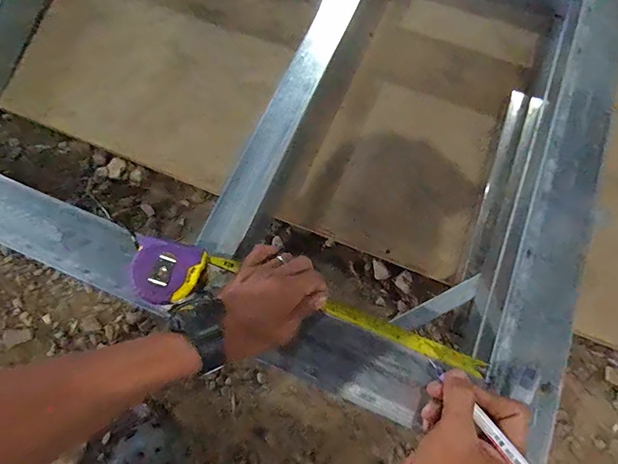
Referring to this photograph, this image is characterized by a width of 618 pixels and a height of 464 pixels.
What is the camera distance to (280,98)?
0.517 metres

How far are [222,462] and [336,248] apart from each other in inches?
14.56

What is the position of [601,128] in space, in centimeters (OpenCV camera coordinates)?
(38.1, -13.4, 50.3)

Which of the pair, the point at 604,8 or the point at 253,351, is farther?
the point at 604,8

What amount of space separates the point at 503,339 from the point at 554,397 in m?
0.072

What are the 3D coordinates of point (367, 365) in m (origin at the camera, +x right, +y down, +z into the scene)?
(0.063, 0.144, 0.417)

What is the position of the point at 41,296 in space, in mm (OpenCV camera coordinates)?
(-445, 107, 645)

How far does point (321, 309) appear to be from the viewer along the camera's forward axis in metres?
0.430

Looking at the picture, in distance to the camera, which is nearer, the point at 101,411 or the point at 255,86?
the point at 101,411

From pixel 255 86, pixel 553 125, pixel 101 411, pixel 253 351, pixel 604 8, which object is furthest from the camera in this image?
pixel 255 86

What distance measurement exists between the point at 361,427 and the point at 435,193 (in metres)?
0.397

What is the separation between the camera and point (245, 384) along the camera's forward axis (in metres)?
0.608

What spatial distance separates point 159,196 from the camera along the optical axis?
696 mm

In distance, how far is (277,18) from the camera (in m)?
0.825

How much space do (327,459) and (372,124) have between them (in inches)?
22.52

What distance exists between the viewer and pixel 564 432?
0.585m

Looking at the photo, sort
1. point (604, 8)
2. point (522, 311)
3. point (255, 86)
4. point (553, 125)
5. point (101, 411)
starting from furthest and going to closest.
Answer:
point (255, 86) > point (604, 8) > point (553, 125) > point (522, 311) > point (101, 411)

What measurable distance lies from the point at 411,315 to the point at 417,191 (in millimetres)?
237

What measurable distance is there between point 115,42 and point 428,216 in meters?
0.716

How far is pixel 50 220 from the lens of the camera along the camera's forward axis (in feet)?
1.532

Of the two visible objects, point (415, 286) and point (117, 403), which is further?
point (415, 286)

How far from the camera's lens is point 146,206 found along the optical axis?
0.692 meters

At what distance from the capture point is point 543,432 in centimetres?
38.8
